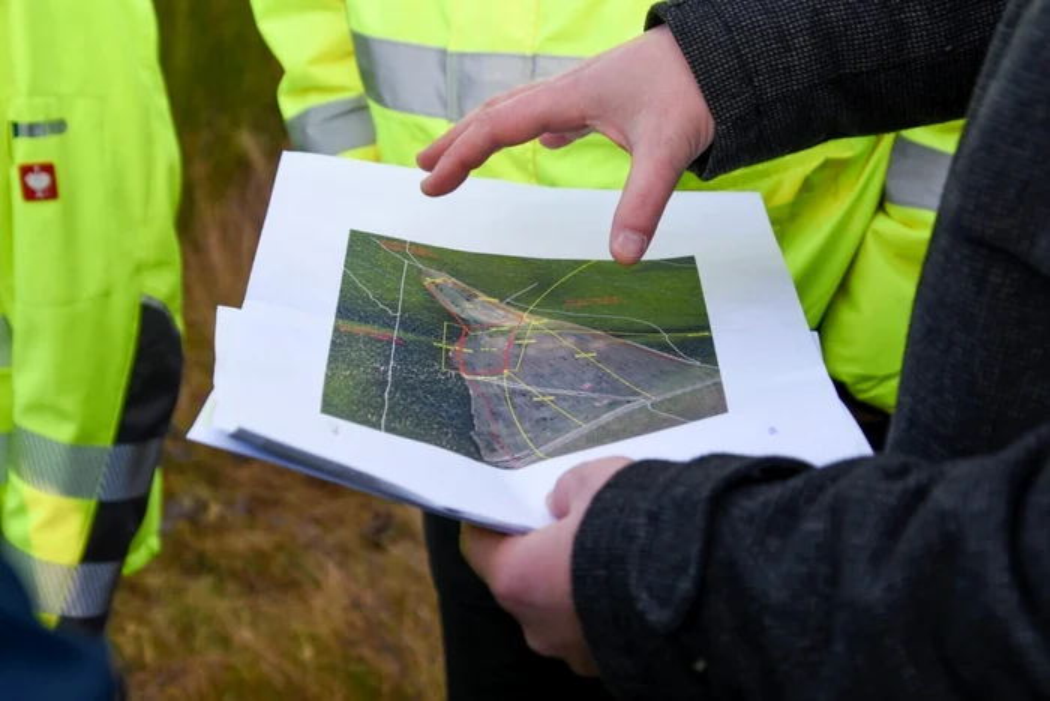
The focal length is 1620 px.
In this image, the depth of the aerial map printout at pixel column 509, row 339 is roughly 80.6 centimetres.
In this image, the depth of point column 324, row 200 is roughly 84.9 centimetres.
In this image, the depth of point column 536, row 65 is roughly 93.4 centimetres.
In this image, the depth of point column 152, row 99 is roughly 109.3 centimetres.
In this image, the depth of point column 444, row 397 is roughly 76.5 centimetres.
